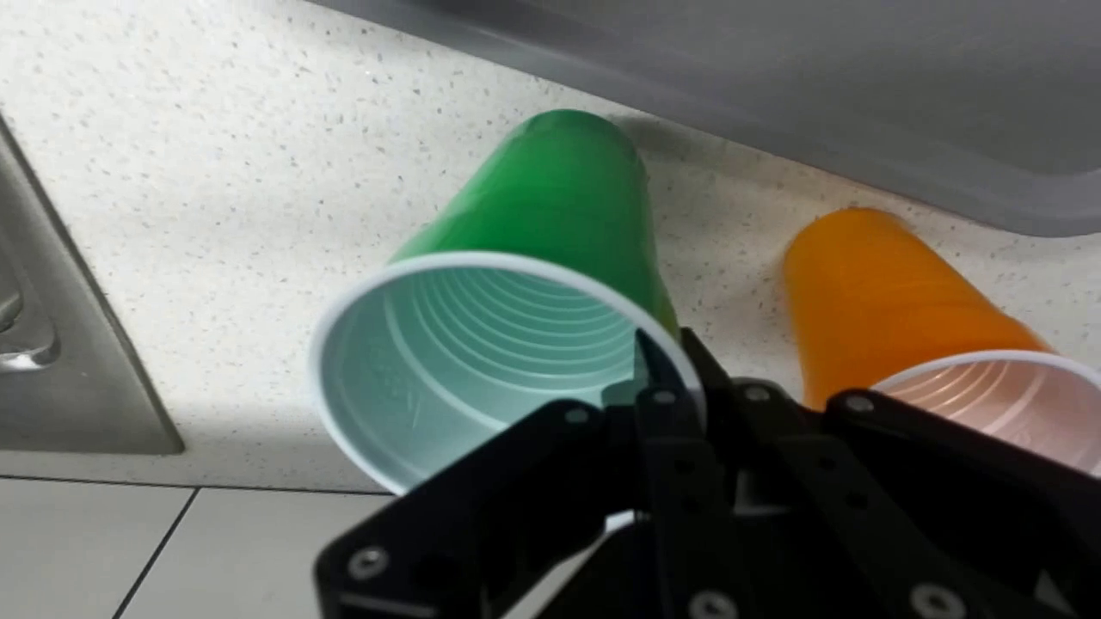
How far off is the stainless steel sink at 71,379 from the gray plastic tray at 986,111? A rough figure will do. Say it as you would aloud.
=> Five hundred two millimetres.
